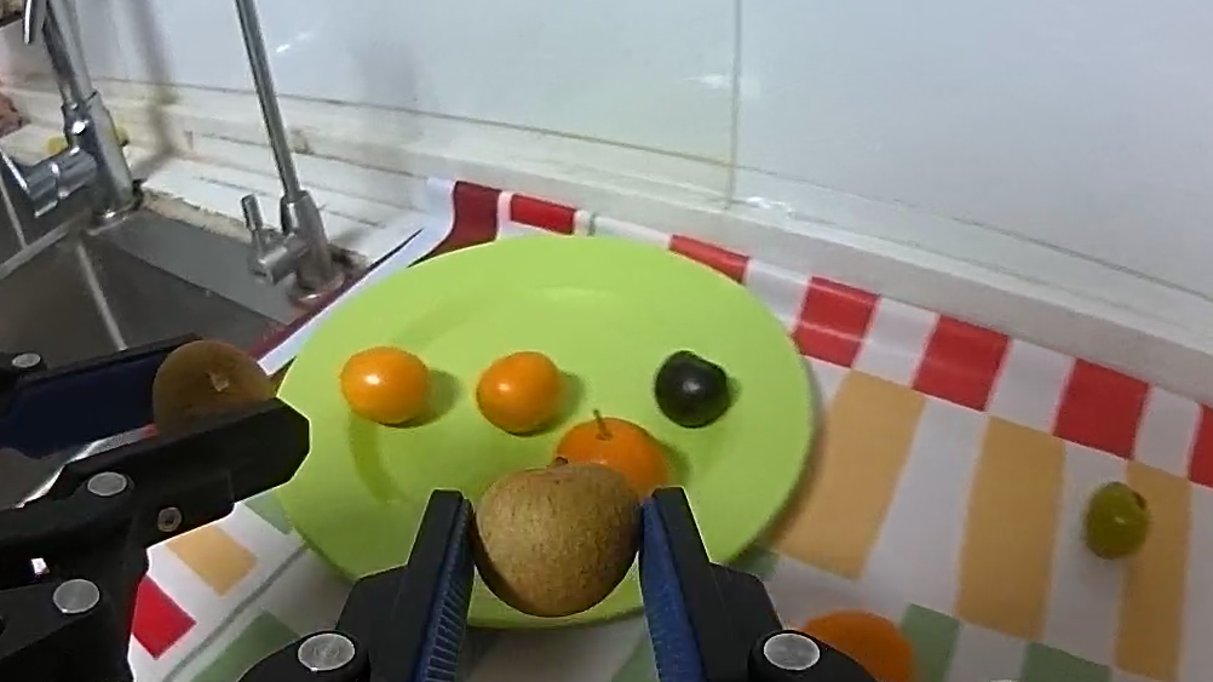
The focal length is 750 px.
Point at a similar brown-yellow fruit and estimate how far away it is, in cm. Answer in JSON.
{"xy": [555, 539], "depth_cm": 11.0}
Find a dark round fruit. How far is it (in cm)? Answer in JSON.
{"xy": [696, 393], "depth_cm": 28.0}
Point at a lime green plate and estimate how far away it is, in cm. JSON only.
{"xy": [608, 304], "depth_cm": 35.2}
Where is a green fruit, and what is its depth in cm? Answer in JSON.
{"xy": [1120, 513], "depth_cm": 21.1}
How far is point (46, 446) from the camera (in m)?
0.135
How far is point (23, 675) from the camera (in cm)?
6.9
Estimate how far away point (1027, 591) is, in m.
0.215
